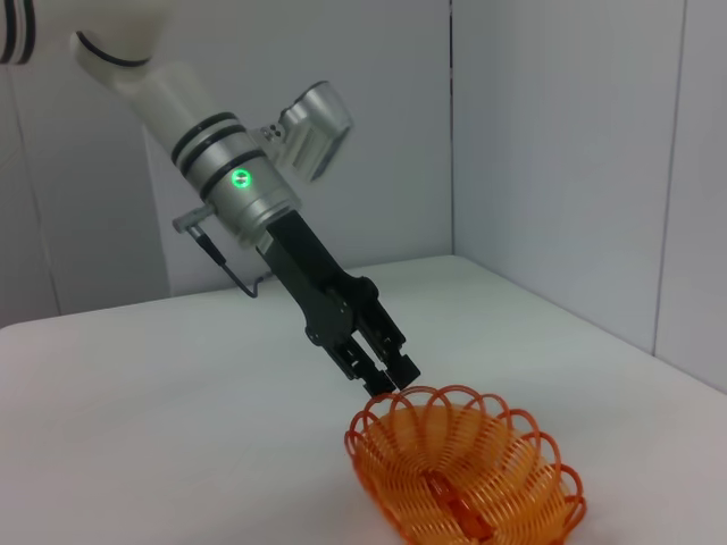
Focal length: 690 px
(1) Could you estimate how far pixel x=506, y=429 is from the camera? Use inches. Number only.
Solution: 18.2
(2) How much is the distance from pixel x=682, y=24 to pixel x=142, y=309? Use inches. Number only.
Solution: 25.0
(3) Measure how far pixel x=675, y=281 and pixel x=632, y=521 are from each other. Use inches. Number only.
Solution: 9.7
(4) Is pixel x=18, y=200 farther from the camera than pixel x=142, y=309, or is it the other way around?
Solution: pixel x=18, y=200
(5) Relative to the camera, is pixel x=632, y=521 farther off than pixel x=675, y=281? Answer yes or no.
Solution: No
